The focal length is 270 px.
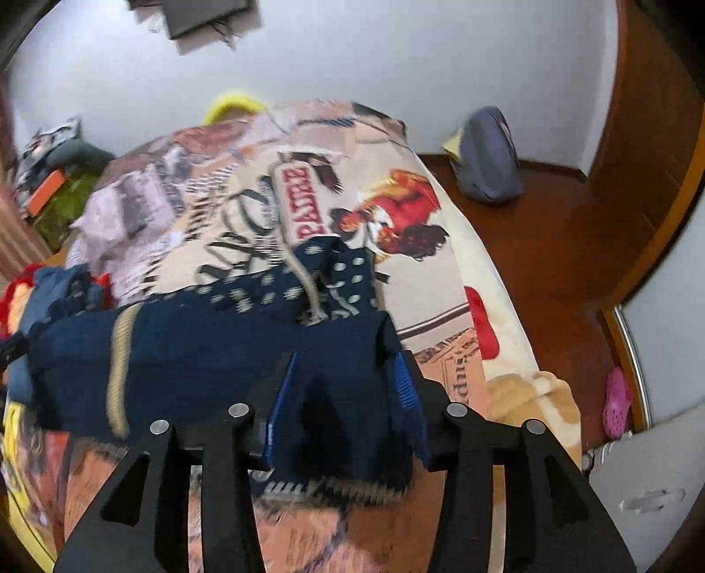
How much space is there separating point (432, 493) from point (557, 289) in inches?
40.69

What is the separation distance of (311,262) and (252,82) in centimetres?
122.9

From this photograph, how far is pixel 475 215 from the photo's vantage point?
1.081 metres

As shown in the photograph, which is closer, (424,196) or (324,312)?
(324,312)

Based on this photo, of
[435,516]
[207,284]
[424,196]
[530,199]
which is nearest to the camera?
[435,516]

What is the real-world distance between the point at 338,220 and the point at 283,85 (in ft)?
3.481

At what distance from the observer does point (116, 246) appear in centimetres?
39.9

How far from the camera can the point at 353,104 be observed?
53.8 centimetres

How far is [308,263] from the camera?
23.5cm

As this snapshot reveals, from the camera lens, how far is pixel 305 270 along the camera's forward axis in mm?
229

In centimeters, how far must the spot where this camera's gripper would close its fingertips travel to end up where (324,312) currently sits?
10.0

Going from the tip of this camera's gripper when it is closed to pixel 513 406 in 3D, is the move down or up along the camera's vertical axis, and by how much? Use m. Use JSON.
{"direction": "down", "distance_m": 0.060}

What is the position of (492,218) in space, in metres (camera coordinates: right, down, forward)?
(0.669, -0.327, 1.062)

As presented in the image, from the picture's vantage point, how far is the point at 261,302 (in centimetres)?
21.4

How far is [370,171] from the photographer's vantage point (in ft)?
1.331

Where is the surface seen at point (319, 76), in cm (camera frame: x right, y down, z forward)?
(-11.0, -96.8, 93.6)

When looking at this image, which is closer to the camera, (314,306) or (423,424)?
(423,424)

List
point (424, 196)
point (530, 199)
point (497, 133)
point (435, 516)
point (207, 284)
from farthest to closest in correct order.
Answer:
point (530, 199)
point (497, 133)
point (424, 196)
point (207, 284)
point (435, 516)

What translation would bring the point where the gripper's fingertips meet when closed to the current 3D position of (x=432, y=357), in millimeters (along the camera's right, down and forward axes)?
(78, 23, 102)

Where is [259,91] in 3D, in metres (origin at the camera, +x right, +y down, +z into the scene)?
(-0.397, -0.933, 0.971)

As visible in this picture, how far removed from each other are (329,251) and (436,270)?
13.3cm

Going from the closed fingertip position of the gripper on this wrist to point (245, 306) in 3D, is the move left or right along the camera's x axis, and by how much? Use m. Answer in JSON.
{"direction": "left", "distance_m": 0.083}

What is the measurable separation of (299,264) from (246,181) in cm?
25.8

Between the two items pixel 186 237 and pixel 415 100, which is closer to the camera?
pixel 186 237

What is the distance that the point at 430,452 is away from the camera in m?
0.060

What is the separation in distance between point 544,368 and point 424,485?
31.07 inches

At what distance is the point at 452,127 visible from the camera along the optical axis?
1142 millimetres
